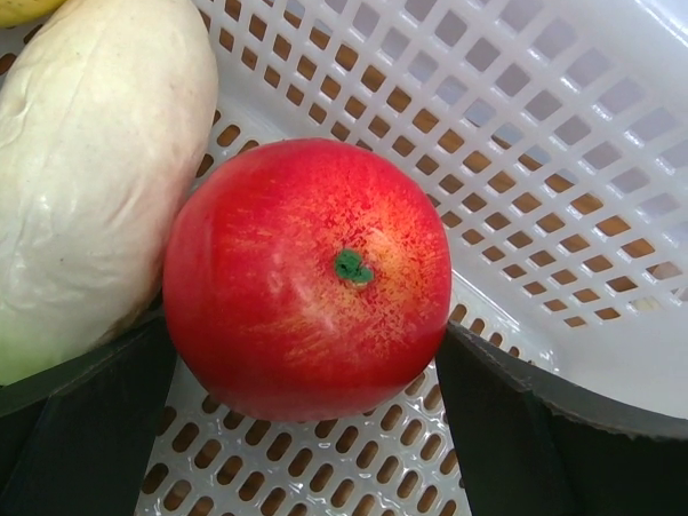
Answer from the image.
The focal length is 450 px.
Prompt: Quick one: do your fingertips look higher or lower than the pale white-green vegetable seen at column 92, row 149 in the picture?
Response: Lower.

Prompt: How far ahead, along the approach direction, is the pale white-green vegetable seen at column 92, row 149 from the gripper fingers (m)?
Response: 0.011 metres.

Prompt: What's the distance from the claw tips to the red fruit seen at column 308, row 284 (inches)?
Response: 2.4 inches.

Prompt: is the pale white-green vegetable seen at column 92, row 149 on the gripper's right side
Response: No.

